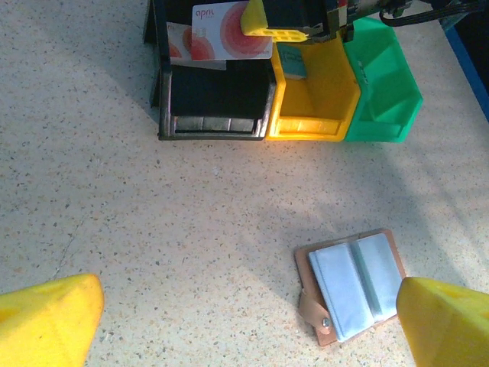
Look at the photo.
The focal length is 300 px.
<question>Which direction, right or left, do you sweep the teal-green card at (x=291, y=60) to get it farther from the gripper, as the camera sees it?</question>
<answer>right</answer>
<question>In a sideways sweep starting at the far left edge of the camera view, does the gripper line up with the teal-green card at (x=291, y=60) after or before its current spot?</question>
<answer>after</answer>
